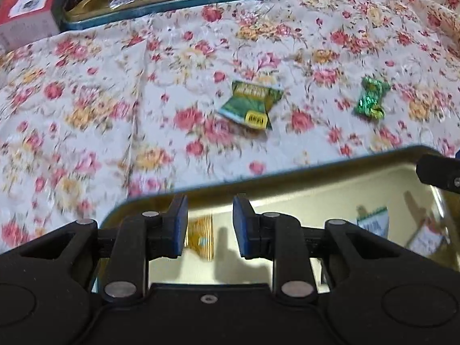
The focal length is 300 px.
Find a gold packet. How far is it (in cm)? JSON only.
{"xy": [201, 237], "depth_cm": 21.8}
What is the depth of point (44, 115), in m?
0.300
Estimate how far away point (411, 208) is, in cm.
22.2
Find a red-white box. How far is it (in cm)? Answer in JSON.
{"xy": [28, 5], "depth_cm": 33.8}
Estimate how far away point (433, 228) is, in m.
0.200
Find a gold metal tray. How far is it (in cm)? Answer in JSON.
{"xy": [328, 182], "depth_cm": 23.9}
